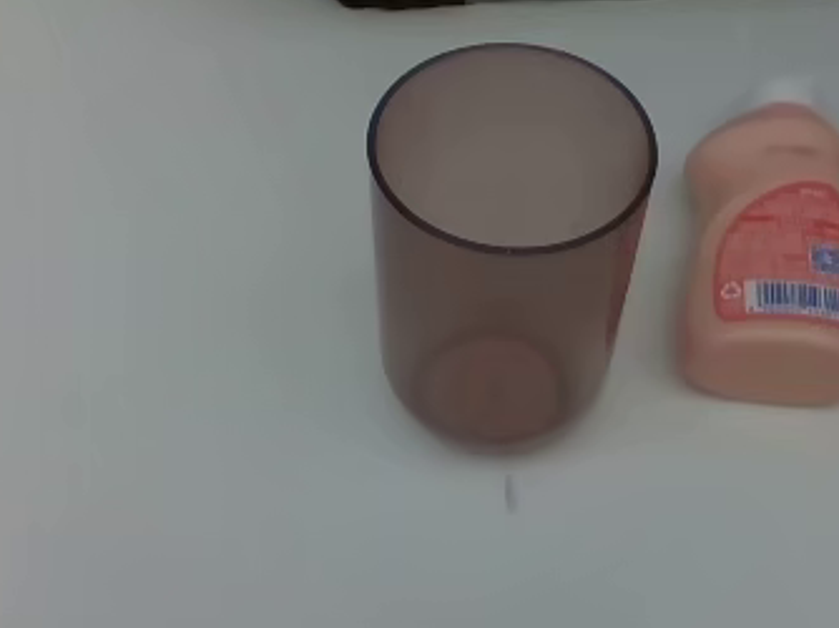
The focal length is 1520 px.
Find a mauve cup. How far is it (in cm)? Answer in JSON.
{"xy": [511, 151], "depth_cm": 37.6}
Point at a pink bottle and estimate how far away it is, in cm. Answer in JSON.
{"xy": [777, 322], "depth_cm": 41.5}
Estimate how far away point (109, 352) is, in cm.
43.6
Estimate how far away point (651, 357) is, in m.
0.445
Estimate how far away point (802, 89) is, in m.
0.484
